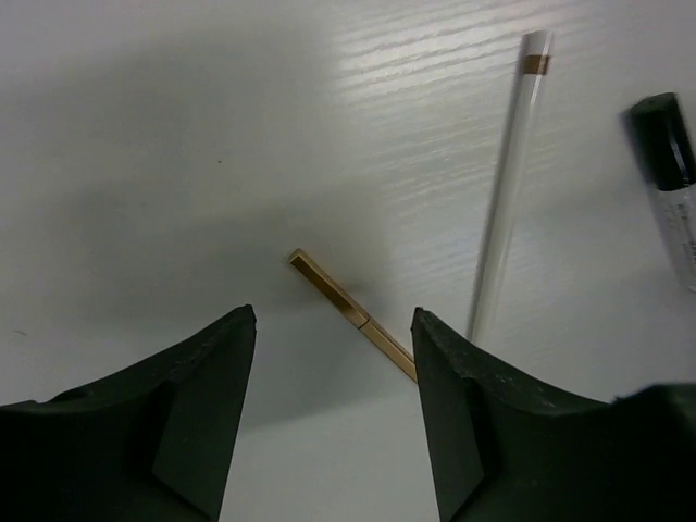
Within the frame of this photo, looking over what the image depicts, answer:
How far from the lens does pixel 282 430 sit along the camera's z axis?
0.190 meters

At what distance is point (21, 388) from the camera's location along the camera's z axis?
16.8 cm

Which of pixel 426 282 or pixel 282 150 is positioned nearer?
pixel 282 150

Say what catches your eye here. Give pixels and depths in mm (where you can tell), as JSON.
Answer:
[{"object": "black-capped clear tube", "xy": [669, 179]}, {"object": "tan wooden stick", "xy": [350, 311], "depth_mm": 171}, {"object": "white stick", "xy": [506, 185], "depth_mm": 160}]

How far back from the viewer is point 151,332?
0.166m

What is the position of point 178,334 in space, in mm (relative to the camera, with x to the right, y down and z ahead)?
(-68, 29, 167)

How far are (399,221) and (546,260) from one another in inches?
2.56

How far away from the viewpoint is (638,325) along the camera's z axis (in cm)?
19.2

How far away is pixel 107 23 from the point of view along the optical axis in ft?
0.418

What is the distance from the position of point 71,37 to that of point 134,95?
0.022 m

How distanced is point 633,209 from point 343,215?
11.8 centimetres

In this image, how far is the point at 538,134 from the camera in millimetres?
155

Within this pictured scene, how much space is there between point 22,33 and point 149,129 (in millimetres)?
42

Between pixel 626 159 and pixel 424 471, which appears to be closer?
pixel 626 159

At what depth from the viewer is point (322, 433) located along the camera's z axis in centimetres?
19.4

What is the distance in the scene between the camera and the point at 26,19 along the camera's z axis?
12.5 centimetres

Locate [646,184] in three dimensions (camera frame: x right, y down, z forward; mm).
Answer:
(117, -31, 167)

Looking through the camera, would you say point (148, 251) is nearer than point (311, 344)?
Yes
